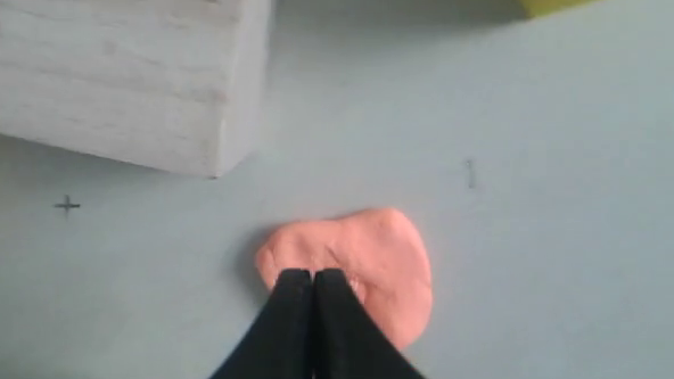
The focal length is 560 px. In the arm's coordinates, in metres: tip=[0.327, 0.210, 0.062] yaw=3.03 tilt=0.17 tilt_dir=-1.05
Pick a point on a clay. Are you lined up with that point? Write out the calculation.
Clay: pixel (376, 245)
Where the gripper would land: (332, 190)
Error right in the picture ~ 0.016 m
Error up in the picture ~ -0.018 m
Picture right, in the arm's axes = (cos(yaw), sin(yaw)) = (cos(3.03), sin(3.03)) = (-0.994, 0.111)
Picture up, in the arm's axes = (-sin(yaw), cos(yaw)) = (-0.111, -0.994)
Move = error right * picture right + error up * picture up = 0.016 * (-0.994, 0.111) + (-0.018) * (-0.111, -0.994) = (-0.014, 0.020) m
Goal = tip + move = (0.327, 0.210) + (-0.014, 0.020) = (0.313, 0.230) m
Length of the move = sqrt((-0.014)**2 + 0.020**2) = 0.024 m
Lined up (within 0.02 m)? 0.024 >= 0.02, so no
